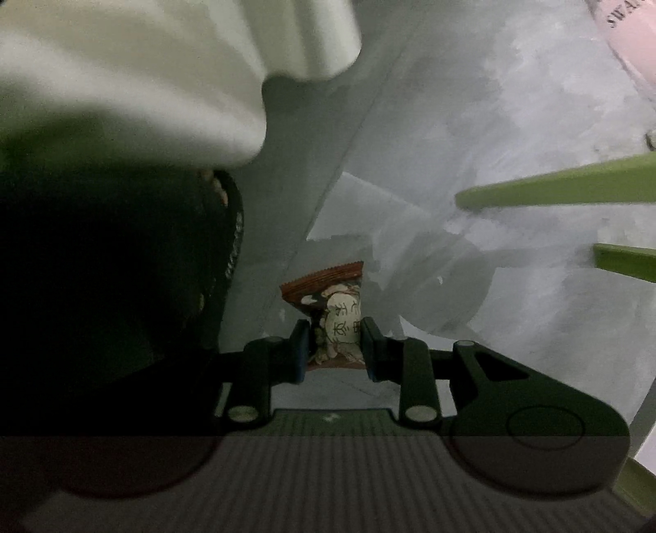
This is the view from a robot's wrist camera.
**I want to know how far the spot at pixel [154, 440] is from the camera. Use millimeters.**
The depth is 42 mm.

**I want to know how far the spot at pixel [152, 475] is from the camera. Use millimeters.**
The depth is 34 mm.

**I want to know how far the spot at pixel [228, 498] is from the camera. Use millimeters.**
The depth is 32 mm.

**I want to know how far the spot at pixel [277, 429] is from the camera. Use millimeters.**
The depth is 53 mm.

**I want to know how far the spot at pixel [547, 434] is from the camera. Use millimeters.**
The depth is 41 mm.

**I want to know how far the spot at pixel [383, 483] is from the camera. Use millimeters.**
The depth is 37 mm.

